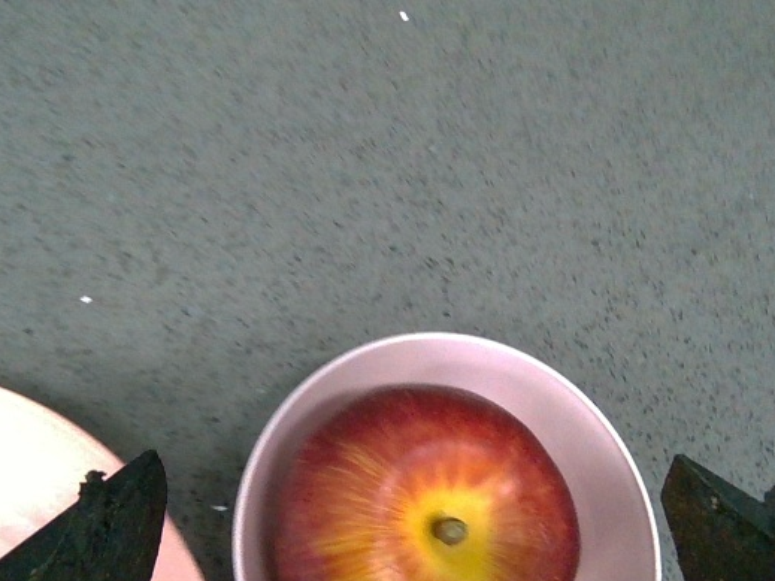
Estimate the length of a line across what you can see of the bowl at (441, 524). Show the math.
Physical size ≈ 12.2 cm
Opposite edges: (235, 524), (654, 524)
Apparent size = 654 - 235 = 419 px
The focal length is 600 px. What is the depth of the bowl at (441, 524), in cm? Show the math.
Distance = focal length × physical size / apparent size = 600 × 12.2 / 419 = 17.5 cm
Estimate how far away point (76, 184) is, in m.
0.243
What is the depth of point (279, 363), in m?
0.226
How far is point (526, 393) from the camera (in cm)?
19.5
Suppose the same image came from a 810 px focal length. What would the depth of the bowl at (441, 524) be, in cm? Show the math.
Distance = focal length × physical size / apparent size = 810 × 12.2 / 419 = 23.6 cm
